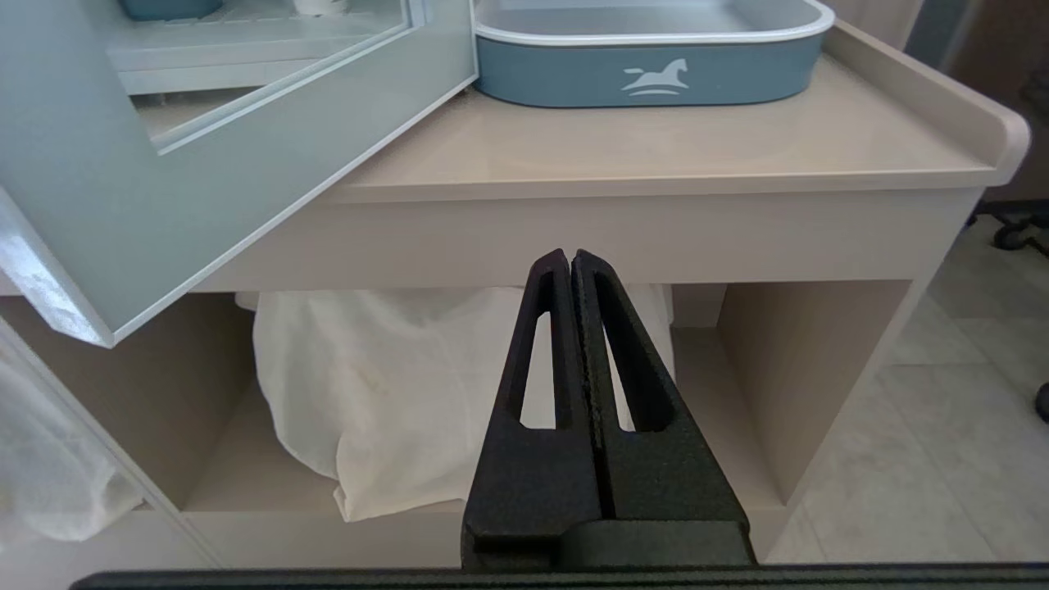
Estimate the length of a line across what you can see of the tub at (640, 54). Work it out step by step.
Actual span ≈ 30.4 cm
Opposite edges: (477, 54), (820, 54)
Span in pixels = 820 - 477 = 343 px
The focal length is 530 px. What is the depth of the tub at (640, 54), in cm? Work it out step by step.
Depth = focal length * actual span / span in pixels = 530 * 30.4 / 343 = 47.0 cm
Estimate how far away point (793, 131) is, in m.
0.418
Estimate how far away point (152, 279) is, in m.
0.227
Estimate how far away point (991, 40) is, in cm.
138.0
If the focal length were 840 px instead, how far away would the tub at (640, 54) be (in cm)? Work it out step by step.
Depth = focal length * actual span / span in pixels = 840 * 30.4 / 343 = 74.4 cm
